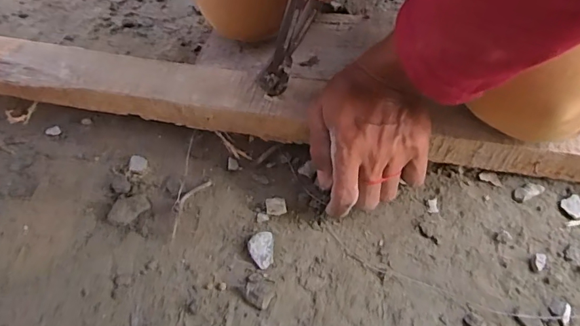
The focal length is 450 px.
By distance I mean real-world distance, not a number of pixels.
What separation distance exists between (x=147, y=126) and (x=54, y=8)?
0.936 feet

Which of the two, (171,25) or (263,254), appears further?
(171,25)

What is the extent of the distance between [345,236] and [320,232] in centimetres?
2.4

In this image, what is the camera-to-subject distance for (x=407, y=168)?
401mm

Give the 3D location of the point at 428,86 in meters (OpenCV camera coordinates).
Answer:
(0.103, -0.057, 0.335)

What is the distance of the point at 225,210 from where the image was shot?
1.397 ft

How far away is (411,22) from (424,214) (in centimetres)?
18.1

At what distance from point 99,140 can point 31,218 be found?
3.96 inches

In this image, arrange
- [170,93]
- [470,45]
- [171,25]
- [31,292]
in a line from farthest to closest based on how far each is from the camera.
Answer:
[171,25] → [170,93] → [31,292] → [470,45]

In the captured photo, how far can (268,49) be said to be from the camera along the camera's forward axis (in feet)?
1.641

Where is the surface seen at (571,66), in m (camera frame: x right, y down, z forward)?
(0.199, -0.068, 0.318)

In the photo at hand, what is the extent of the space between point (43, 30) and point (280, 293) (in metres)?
0.480

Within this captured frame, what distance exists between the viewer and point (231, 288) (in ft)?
1.261

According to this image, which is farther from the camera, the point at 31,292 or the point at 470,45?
the point at 31,292

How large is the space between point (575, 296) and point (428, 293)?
0.385 ft

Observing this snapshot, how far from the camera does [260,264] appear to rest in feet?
1.282

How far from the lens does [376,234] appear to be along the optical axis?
16.21 inches

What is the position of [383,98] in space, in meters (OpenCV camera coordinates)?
(0.081, -0.056, 0.392)

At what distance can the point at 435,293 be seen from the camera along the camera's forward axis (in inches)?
15.01

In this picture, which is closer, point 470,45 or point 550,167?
point 470,45

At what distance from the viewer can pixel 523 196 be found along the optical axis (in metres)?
0.416

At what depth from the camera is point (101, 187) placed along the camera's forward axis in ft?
1.451

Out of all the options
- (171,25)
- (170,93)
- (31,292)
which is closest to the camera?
(31,292)
